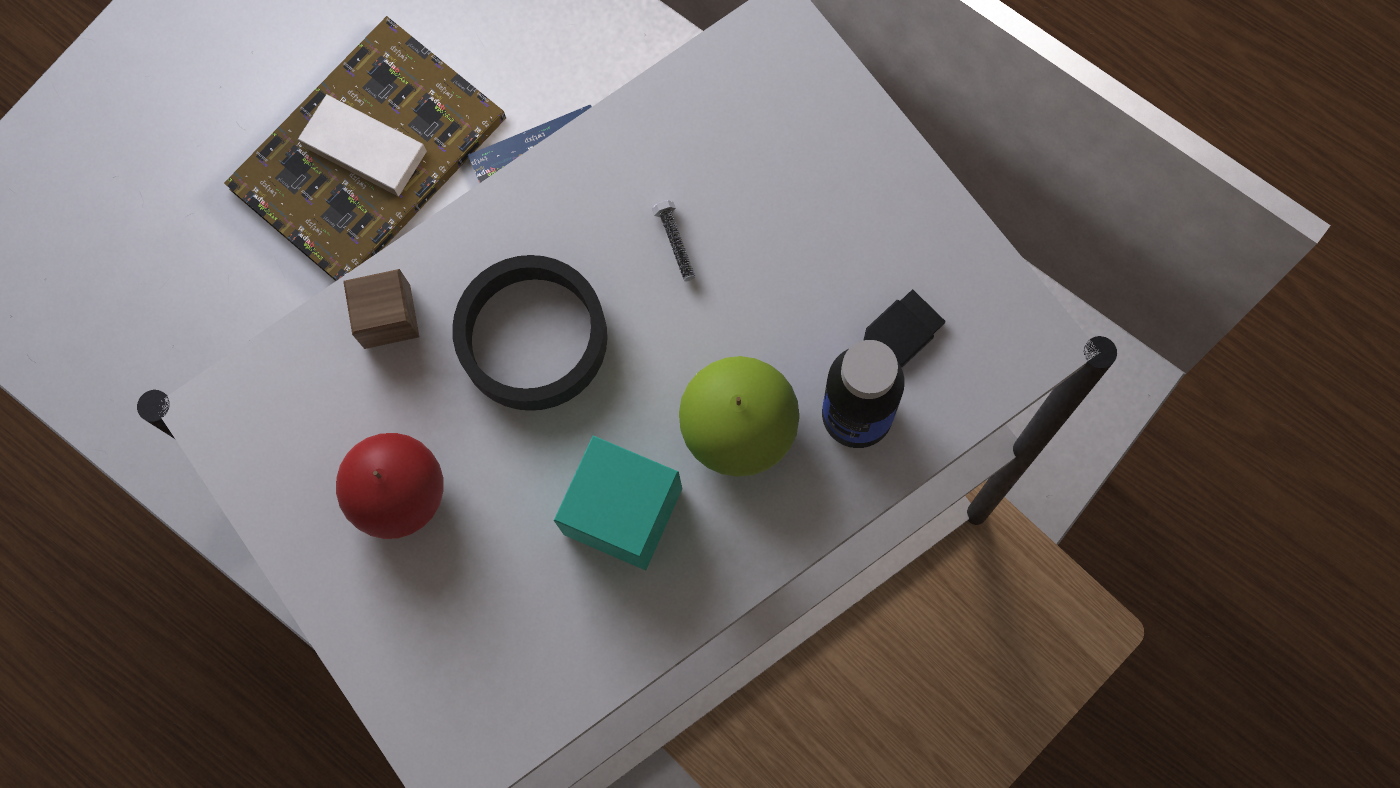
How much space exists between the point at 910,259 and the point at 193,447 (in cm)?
45.5

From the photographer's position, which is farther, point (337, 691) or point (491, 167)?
point (337, 691)

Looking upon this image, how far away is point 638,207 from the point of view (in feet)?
3.399

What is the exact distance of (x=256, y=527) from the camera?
994 millimetres

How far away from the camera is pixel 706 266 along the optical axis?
1.025 meters

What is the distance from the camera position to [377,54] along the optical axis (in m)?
1.680

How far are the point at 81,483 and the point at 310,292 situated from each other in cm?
90.9

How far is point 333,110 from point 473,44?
16.3 cm

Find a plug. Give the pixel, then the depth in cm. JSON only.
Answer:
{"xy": [905, 327], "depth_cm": 100.3}

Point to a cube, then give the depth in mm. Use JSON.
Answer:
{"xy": [619, 502], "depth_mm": 936}

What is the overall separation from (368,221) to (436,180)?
3.10 inches

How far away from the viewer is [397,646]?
0.974 metres

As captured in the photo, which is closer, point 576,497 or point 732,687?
point 576,497

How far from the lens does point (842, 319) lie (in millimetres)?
1014

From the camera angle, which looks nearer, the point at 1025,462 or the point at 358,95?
the point at 1025,462

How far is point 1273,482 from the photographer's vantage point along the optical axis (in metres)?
2.310

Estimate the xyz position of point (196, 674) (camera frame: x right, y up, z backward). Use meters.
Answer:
(-0.700, -0.390, -2.292)

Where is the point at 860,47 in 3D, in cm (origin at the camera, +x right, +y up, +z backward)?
(16.0, 34.6, -164.6)

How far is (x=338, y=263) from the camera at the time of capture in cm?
162.7
